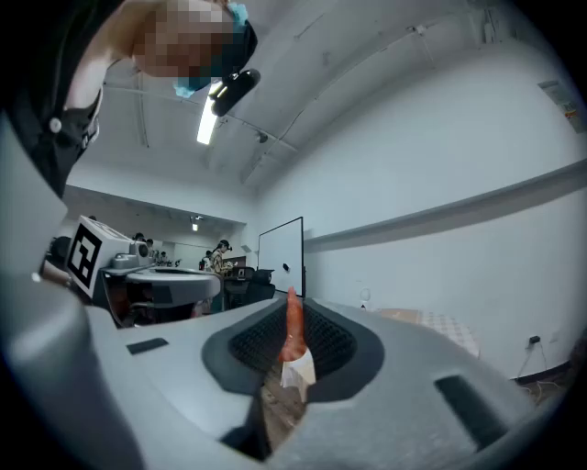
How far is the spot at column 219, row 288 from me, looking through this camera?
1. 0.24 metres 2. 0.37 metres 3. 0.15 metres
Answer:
3
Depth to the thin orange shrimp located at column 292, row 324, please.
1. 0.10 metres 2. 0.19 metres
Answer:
1
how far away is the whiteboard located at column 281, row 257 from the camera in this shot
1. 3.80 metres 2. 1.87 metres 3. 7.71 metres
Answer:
2
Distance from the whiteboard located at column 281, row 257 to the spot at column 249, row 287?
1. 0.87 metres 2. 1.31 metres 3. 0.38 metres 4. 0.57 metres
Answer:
4
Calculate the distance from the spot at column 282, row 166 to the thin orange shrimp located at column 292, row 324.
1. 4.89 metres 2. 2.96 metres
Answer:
2
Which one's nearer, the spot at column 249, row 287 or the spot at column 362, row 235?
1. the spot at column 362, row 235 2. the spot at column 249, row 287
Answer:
1
